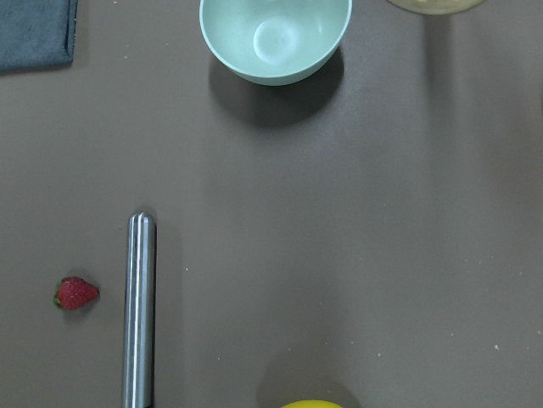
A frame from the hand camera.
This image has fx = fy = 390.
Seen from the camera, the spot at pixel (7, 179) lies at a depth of 0.411 m.
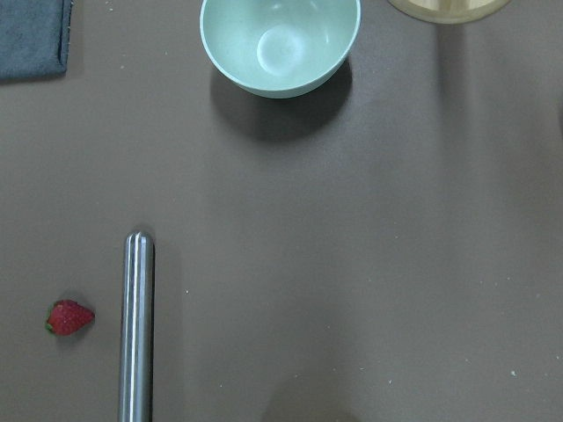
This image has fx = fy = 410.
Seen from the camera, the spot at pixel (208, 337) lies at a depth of 0.356 m.
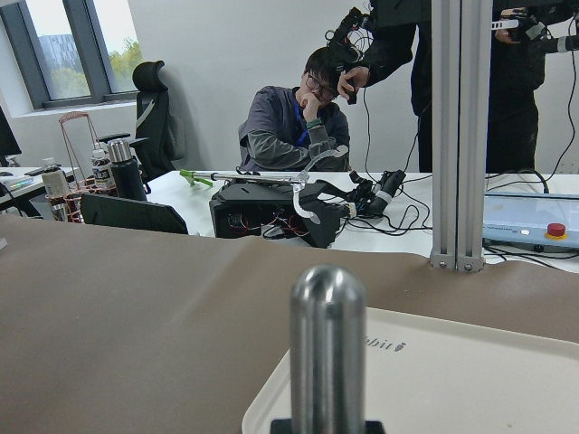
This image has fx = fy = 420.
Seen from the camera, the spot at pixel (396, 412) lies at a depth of 0.388 m.
